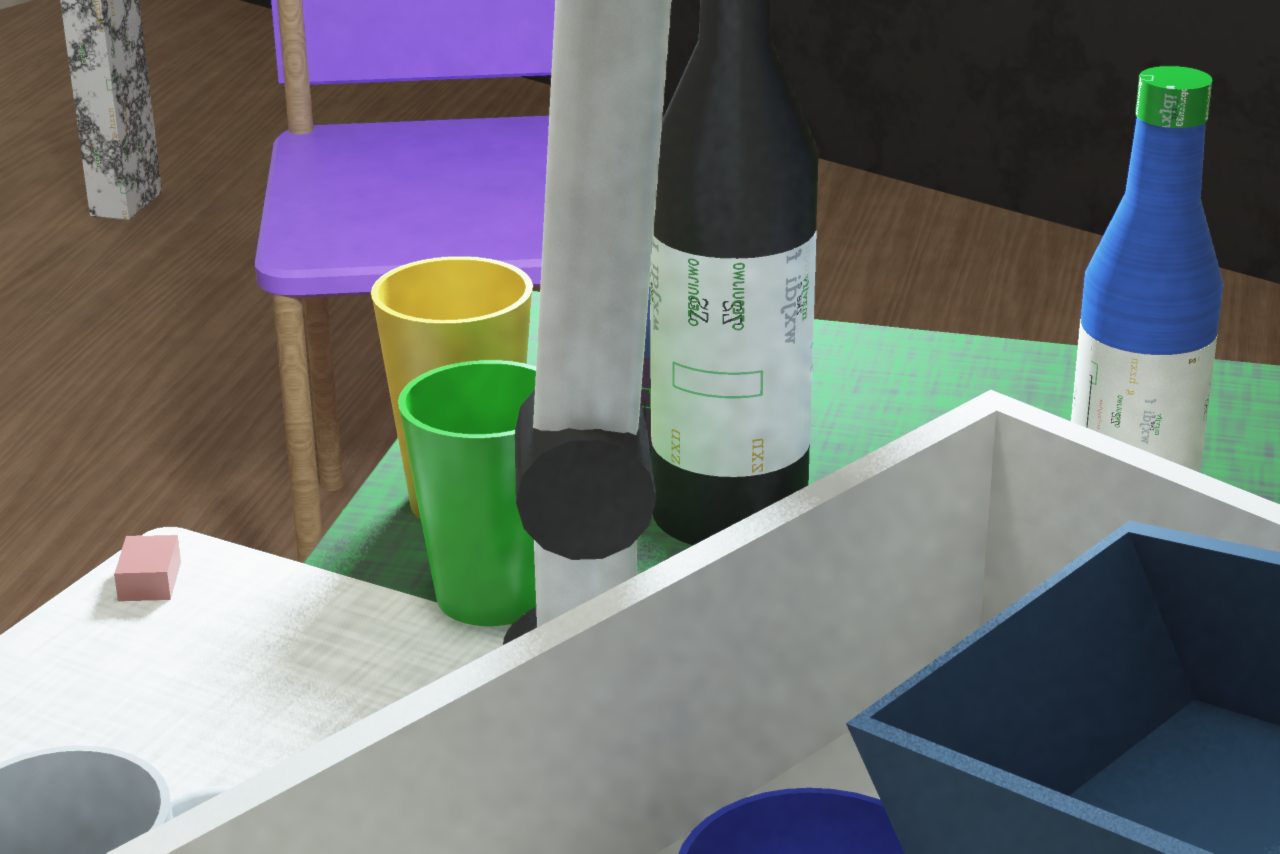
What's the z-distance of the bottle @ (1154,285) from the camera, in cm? 94.0 cm
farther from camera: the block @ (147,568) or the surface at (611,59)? the block @ (147,568)
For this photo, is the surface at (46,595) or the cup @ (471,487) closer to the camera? the cup @ (471,487)
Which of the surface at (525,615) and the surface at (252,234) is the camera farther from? the surface at (252,234)
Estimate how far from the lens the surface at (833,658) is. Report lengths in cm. 87.2 cm
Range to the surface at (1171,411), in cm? 96.5 cm
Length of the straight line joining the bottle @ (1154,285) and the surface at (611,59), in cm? 29.6 cm
